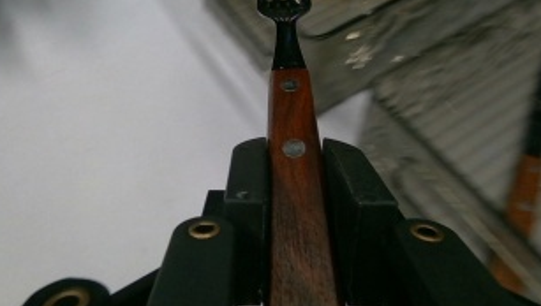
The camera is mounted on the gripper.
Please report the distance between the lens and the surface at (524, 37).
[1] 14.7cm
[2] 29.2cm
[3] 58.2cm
[2] 29.2cm
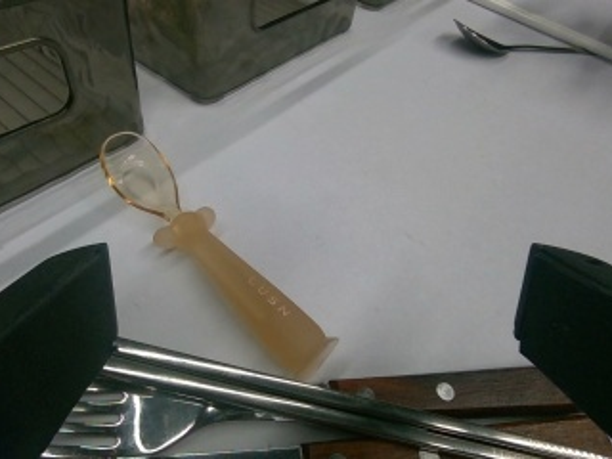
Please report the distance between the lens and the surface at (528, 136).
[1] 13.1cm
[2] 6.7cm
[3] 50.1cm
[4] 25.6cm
[4] 25.6cm
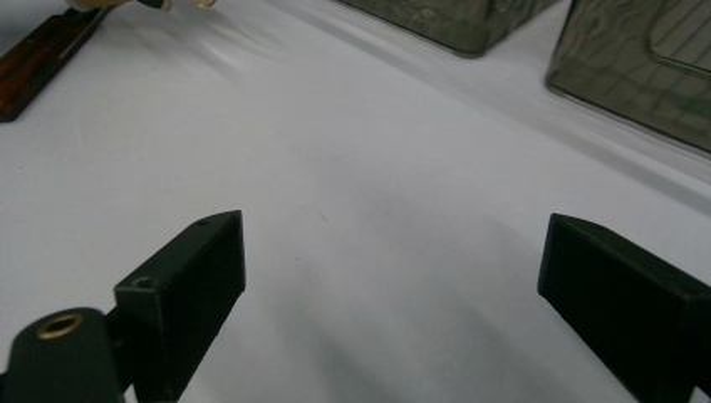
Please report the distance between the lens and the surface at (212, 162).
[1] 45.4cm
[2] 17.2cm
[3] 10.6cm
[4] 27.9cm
[2] 17.2cm
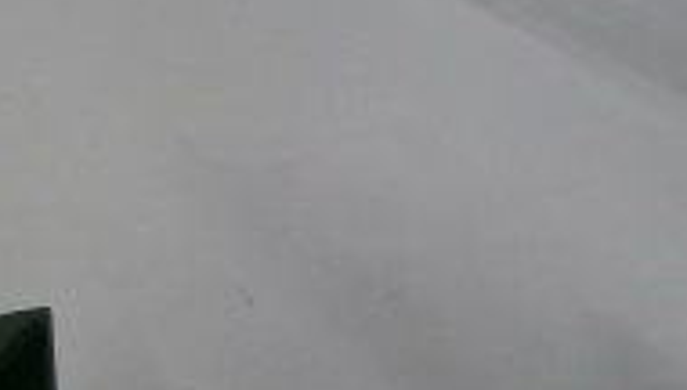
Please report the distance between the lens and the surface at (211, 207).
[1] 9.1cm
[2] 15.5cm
[2] 15.5cm
